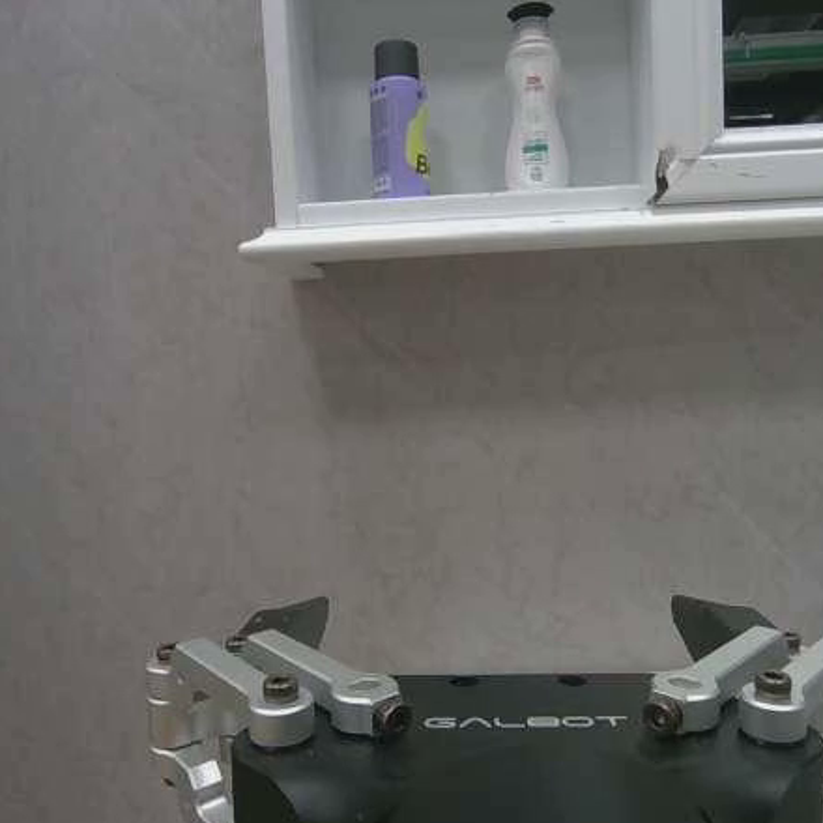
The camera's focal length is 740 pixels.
Prompt: distance camera the purple bottle at x=399, y=94
Tell me briefly.
Response: Estimated at 552 mm.

Prompt: the purple bottle at x=399, y=94, width
Tell me briefly.
Response: Around 43 mm across.

Prompt: From the image, estimate how long the purple bottle at x=399, y=94 really is. Answer in a sentence.
Response: My estimate is 120 mm.

Prompt: How far from the white bottle at x=537, y=156 is the purple bottle at x=399, y=94? Tell me briefly.
Response: Somewhere around 114 mm.

